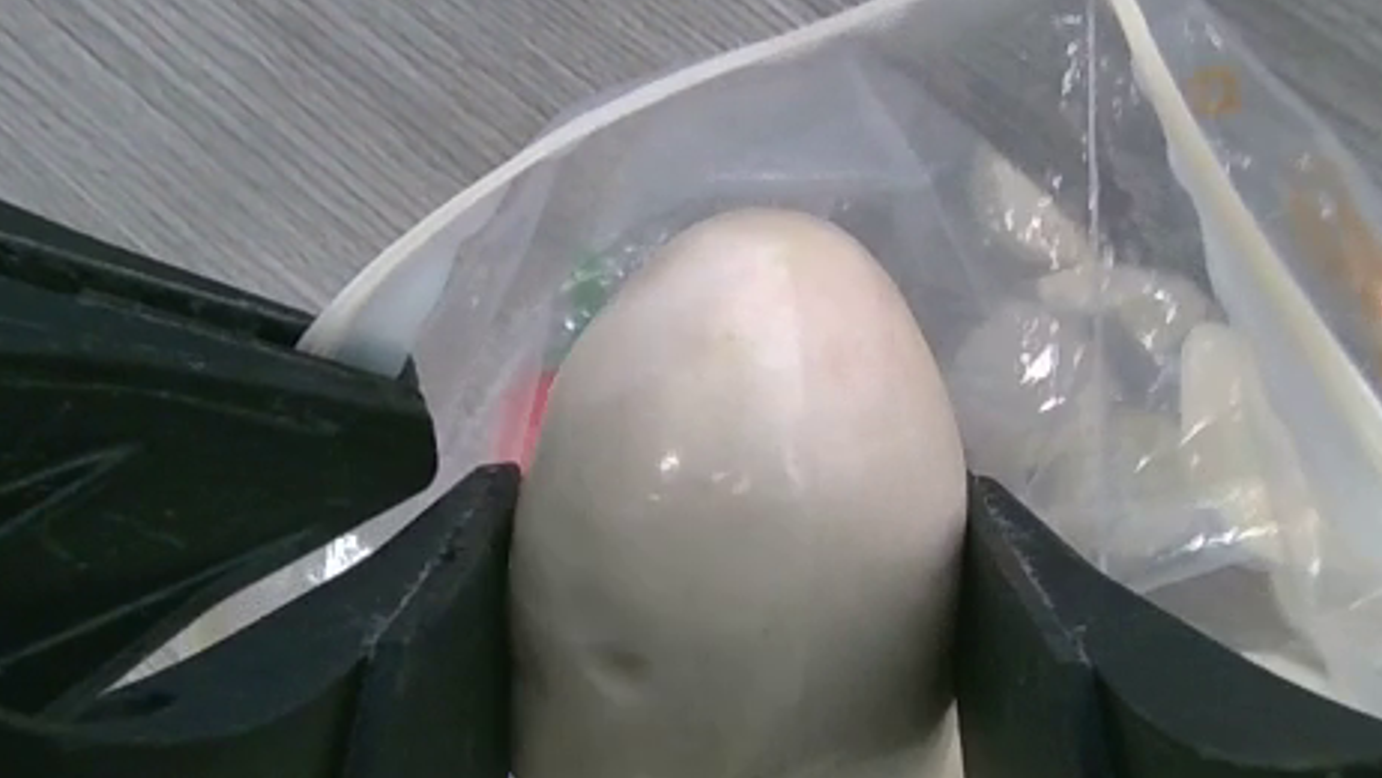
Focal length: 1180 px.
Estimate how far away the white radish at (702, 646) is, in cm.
12.2
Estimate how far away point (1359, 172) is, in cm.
19.4
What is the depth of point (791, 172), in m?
0.216
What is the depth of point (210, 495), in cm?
11.6
